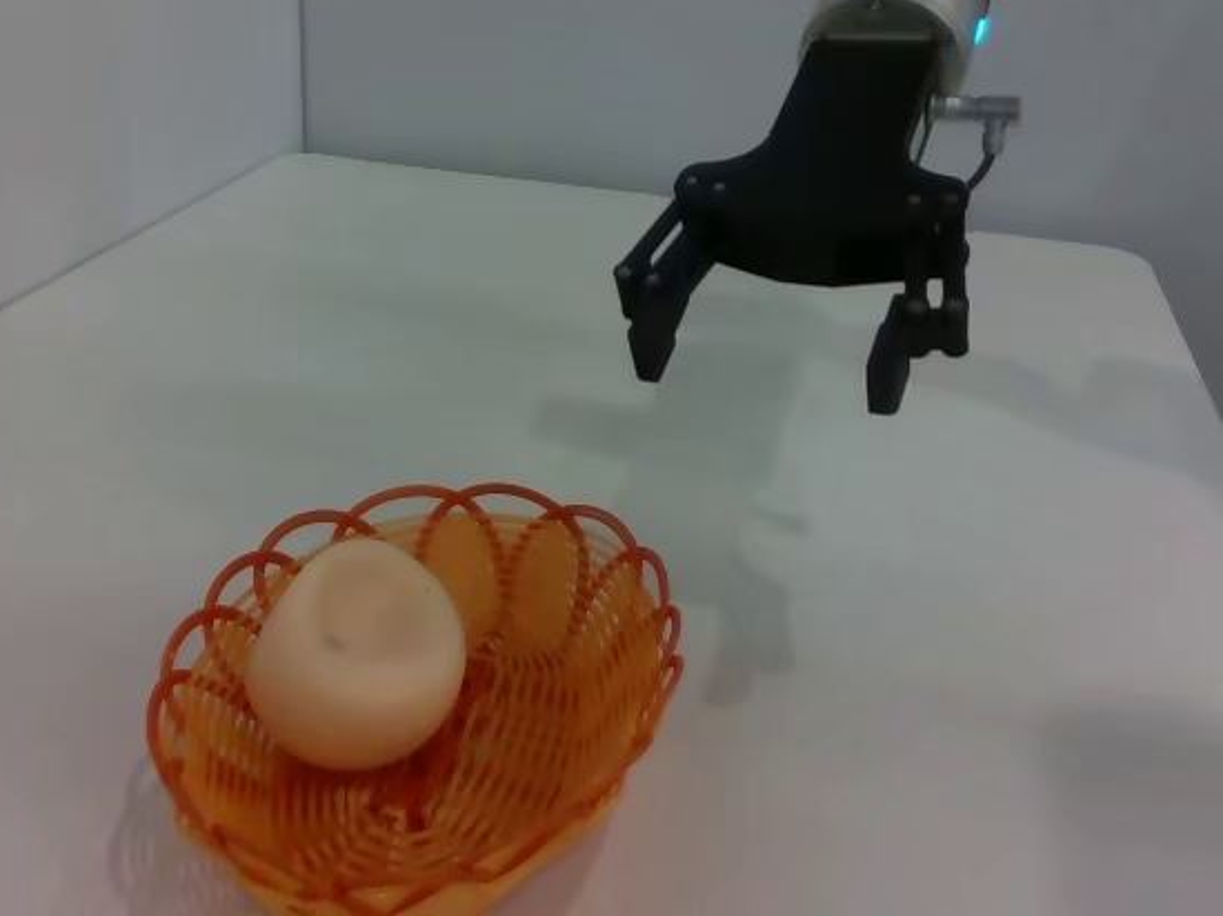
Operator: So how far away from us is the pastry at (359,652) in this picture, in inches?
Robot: ~13.9 inches
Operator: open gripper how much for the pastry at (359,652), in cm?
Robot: ~5.5 centimeters
